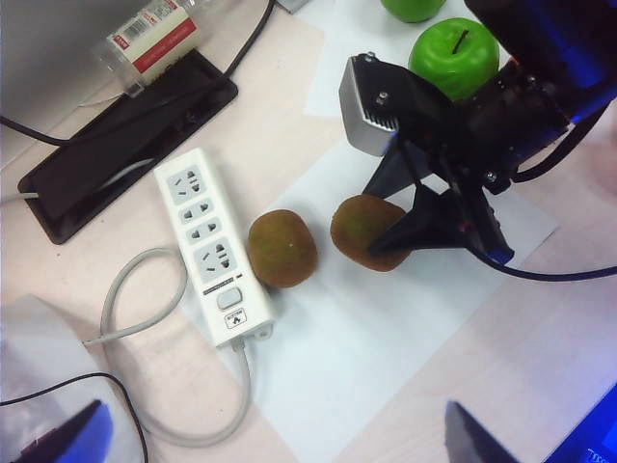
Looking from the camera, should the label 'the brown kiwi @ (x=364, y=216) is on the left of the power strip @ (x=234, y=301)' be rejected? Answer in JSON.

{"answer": "yes"}

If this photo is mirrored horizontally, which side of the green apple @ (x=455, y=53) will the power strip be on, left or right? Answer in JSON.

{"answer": "right"}

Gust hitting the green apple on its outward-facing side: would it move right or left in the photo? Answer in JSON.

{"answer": "left"}

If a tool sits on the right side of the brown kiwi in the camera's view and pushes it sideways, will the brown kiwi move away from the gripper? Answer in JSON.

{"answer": "no"}

